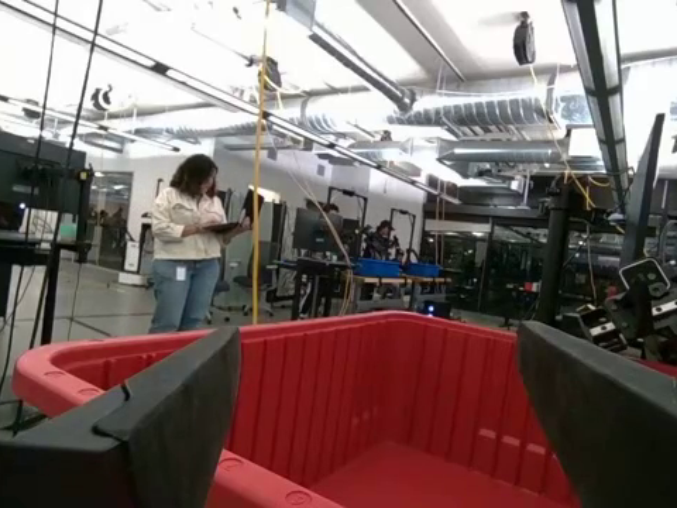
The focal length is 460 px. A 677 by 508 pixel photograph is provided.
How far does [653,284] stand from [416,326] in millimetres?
312

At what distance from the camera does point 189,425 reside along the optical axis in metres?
0.077

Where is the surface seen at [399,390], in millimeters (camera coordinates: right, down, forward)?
(94, 209, 698)

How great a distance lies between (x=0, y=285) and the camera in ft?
8.853

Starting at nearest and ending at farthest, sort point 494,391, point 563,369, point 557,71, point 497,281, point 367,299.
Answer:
point 563,369 → point 494,391 → point 557,71 → point 367,299 → point 497,281

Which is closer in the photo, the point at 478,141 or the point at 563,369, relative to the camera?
the point at 563,369

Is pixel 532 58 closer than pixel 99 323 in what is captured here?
Yes

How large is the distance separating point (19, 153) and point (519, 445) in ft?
8.191

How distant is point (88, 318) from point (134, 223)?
1.752 metres

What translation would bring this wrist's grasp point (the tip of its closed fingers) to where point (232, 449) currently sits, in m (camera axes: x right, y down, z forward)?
(-0.111, 0.165, 0.320)

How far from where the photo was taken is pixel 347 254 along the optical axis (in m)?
4.632

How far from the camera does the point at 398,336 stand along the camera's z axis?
2.280 ft

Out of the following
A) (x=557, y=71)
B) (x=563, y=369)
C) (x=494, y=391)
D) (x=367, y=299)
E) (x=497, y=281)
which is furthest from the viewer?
(x=497, y=281)

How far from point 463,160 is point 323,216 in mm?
1958

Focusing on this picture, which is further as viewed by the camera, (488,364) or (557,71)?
(557,71)

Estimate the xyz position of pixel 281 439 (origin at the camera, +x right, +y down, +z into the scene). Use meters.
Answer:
(-0.062, 0.201, 0.492)

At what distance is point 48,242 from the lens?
7.648 feet

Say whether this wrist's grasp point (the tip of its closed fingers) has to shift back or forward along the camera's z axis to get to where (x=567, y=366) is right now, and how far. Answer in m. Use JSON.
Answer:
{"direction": "back", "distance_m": 0.023}

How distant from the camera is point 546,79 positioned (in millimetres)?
3933

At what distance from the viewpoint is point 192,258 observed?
2819 millimetres

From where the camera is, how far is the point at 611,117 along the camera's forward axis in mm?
3136

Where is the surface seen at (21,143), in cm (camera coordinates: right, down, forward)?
(-154.2, -53.9, 219.4)

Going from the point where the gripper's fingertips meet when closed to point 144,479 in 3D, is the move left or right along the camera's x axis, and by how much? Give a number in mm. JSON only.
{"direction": "left", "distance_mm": 37}

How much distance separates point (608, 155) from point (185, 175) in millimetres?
3408

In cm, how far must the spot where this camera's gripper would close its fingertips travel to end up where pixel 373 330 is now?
53.7

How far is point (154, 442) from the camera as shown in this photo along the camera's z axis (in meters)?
0.067

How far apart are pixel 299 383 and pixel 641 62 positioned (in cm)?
406.3
